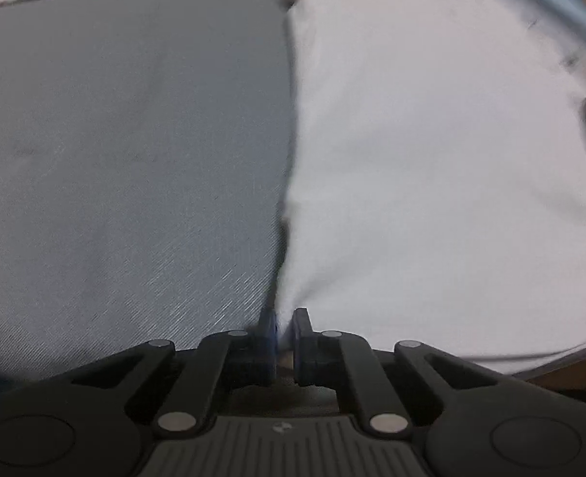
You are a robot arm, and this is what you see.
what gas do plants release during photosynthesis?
oxygen
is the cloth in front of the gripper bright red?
No, the cloth is white.
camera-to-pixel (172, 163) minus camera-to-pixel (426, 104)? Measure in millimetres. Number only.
-47
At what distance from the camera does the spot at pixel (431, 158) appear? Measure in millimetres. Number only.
212
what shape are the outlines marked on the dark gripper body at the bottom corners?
They're oval.
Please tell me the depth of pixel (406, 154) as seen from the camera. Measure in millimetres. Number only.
207
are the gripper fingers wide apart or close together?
close together
